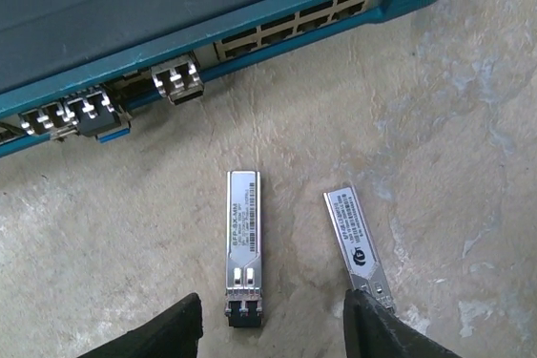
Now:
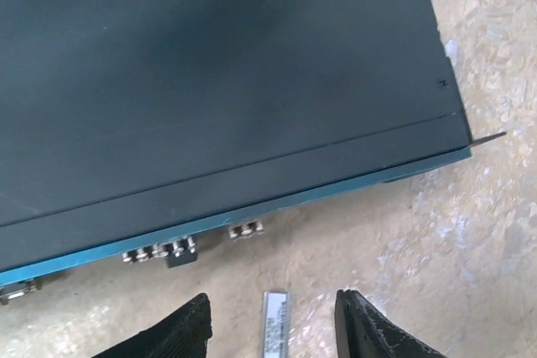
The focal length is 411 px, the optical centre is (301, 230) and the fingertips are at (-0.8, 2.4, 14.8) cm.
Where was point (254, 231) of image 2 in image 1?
[189, 81]
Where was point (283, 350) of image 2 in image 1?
[256, 243]
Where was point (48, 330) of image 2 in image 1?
out of view
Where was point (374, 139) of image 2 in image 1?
out of view
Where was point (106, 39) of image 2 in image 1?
out of view
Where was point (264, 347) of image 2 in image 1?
[231, 240]
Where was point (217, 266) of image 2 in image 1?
[169, 148]
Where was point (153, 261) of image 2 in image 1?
[83, 140]
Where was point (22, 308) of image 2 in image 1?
out of view
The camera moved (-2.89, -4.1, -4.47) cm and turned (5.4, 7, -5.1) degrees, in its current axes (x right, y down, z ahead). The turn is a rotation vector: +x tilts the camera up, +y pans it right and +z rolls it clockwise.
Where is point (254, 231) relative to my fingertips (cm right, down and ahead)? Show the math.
Same point in image 1: (189, 81)
Lens distortion: small
Without the rotation = (189, 81) rotated by (-5.4, -7, 5.1) degrees = (150, 107)
Shift in y = 107 - 231 = -124 px
Pixels from centre = 107 - 230 = -123 px
Depth = (focal length * move down - pixels from centre * move ahead) / shift = (411 * (-4.1) - (-123) * (-4.47)) / (-124) = (-1685.1 - 549.81) / (-124) = -2234.91 / (-124) = 18.0 cm
Right of the camera = (x - centre x) * depth / focal length = (254 - 301) * 18.0 / 411 = -2.1 cm
Down from the camera = (y - centre y) * depth / focal length = (231 - 230) * 18.0 / 411 = 0.0 cm
From the fingertips = (right, down, depth) - fingertips = (-2.1, 0.0, 18.0) - (-0.8, 2.4, 14.8) = (-1.3, -2.4, 3.2) cm
Is that point where the fingertips would close? no
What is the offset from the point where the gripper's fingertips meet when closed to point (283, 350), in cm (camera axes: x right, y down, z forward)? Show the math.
Same point in image 1: (256, 243)
Lens distortion: small
Without the rotation = (256, 243) rotated by (-5.4, -7, 5.1) degrees = (201, 276)
Shift in x = 201 - 283 = -82 px
Pixels from centre = 201 - 301 = -100 px
Depth = (focal length * move right - pixels from centre * move ahead) / shift = (411 * (-2.89) - (-100) * (-4.47)) / (-82) = (-1187.79 - 447) / (-82) = -1634.79 / (-82) = 19.9 cm
Right of the camera = (x - centre x) * depth / focal length = (283 - 301) * 19.9 / 411 = -0.9 cm
Down from the camera = (y - centre y) * depth / focal length = (350 - 230) * 19.9 / 411 = 5.8 cm
From the fingertips = (right, down, depth) - fingertips = (-0.9, 5.8, 19.9) - (-0.8, 2.4, 14.8) = (-0.1, 3.4, 5.1) cm
Is that point where the fingertips would close? no
